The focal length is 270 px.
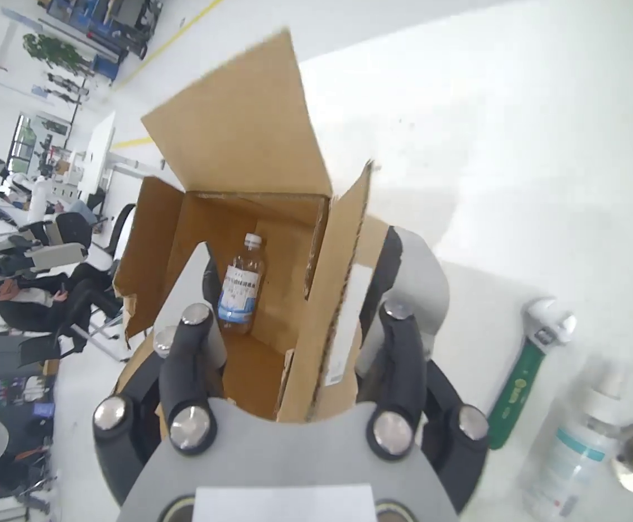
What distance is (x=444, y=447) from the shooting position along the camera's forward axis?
0.230 feet

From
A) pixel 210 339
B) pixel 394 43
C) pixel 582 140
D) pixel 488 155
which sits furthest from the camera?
pixel 394 43

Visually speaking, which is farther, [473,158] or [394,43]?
[394,43]

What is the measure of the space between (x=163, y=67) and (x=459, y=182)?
4.162m

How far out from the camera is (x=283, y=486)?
50 millimetres

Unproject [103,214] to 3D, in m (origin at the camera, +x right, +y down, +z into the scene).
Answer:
(-2.982, -0.640, 3.426)

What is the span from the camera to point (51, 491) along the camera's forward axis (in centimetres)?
348.7

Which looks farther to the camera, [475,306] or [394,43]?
[394,43]

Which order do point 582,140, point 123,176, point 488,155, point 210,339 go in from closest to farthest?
point 210,339
point 582,140
point 488,155
point 123,176

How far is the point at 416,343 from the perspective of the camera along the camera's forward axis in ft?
0.256

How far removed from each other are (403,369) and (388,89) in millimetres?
430

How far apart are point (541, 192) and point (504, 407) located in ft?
0.696

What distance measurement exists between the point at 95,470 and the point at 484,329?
382.3 cm

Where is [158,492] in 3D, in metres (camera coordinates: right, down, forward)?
(-0.030, 0.044, 0.047)

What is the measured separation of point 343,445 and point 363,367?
0.028 meters

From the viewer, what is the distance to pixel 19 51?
3653 mm

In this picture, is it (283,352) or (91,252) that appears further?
(91,252)

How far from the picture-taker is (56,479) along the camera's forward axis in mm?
3363

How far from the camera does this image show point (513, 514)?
0.243 meters

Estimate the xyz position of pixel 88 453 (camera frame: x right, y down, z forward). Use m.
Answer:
(-2.432, 2.080, 2.608)

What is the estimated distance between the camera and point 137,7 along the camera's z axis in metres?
3.383

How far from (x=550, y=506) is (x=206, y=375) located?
33.0 cm

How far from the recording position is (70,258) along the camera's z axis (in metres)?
0.253
